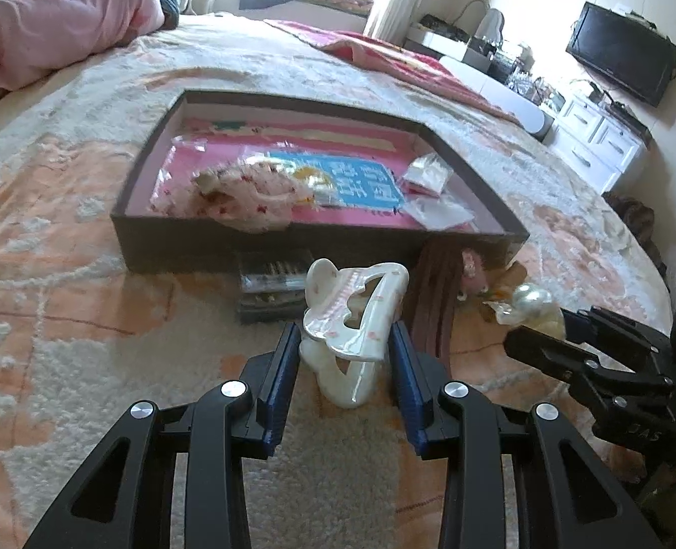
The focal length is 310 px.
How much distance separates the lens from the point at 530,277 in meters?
0.252

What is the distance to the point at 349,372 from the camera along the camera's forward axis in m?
0.100

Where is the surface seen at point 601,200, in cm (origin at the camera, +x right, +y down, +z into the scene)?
(83.2, -21.9, 69.1)

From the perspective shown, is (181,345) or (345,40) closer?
(181,345)

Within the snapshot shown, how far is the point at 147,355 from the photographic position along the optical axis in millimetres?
121

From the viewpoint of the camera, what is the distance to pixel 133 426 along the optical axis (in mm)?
58

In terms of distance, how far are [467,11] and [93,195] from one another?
345.8 cm

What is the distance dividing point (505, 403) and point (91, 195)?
1.039 ft

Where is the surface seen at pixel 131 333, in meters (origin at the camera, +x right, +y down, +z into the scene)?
(-0.100, 0.030, 0.125)

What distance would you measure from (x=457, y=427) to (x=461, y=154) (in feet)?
1.564

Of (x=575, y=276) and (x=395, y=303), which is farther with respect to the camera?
(x=575, y=276)

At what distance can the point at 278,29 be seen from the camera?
0.991 meters

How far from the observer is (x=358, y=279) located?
12.8cm

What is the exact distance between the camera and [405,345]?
9.6 centimetres

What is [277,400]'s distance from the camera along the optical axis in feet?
0.257

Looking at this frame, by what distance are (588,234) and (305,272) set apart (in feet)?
1.775

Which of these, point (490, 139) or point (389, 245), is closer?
point (389, 245)

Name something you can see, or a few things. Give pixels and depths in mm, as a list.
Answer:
- blue card (349, 178): 270 mm
- brown comb (437, 299): 170 mm
- shallow dark box (293, 241): 163 mm
- floral scrunchie (253, 193): 140 mm
